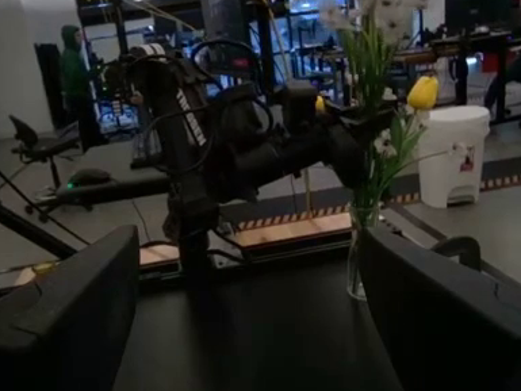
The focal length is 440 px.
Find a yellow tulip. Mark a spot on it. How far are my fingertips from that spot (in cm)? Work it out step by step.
Where the fingertips would meet: at (254, 242), depth ≈ 10.9 cm
Yellow tulip: at (422, 94), depth ≈ 59.6 cm
Forward = object depth - fingertip depth = 59.6 - 10.9 = 48.7 cm
Right of the fingertips ≈ 27.8 cm
Down from the fingertips ≈ -12.0 cm
Straight-line distance = √(forward² + right² + down²) = √(48.7² + 27.8² + (-12.0)²) = 57.3 cm
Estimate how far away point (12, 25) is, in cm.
556.9
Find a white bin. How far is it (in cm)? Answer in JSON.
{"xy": [449, 172], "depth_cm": 281.5}
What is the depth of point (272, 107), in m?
0.587
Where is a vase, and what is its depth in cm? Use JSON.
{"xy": [363, 215], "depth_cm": 63.7}
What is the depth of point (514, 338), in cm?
5.8
